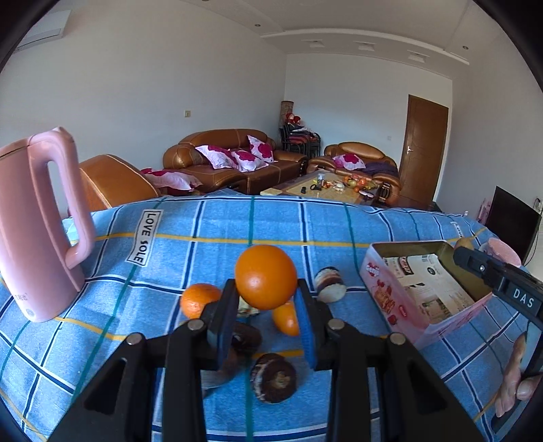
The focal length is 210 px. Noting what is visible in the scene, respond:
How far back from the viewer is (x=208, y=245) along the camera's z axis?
277 mm

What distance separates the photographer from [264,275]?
4.03 inches

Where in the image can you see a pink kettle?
(37,224)

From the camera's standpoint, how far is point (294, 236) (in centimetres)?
30.0

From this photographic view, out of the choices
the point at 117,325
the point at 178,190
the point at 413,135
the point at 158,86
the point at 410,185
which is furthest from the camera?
the point at 410,185

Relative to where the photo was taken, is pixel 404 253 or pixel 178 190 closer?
pixel 404 253

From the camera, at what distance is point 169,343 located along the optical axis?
6.3cm

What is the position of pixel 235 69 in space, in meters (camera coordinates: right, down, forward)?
(-0.476, -2.567, 2.504)

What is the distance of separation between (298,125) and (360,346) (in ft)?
13.564

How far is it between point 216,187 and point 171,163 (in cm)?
79.7

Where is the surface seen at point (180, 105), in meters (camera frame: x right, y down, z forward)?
(-1.045, -1.565, 2.056)

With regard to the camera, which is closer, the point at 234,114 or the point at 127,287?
the point at 127,287

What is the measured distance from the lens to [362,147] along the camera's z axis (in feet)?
10.725

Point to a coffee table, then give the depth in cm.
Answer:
[346,196], 161.3 cm

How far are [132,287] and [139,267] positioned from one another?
34 mm

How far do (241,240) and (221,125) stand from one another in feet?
9.826

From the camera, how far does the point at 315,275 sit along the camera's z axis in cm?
26.6

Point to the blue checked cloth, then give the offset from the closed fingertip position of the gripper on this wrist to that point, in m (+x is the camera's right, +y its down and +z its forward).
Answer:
(203, 231), offset (-0.088, -0.036, 0.157)

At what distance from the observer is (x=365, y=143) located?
349.4cm

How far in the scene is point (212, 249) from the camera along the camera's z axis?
274 millimetres
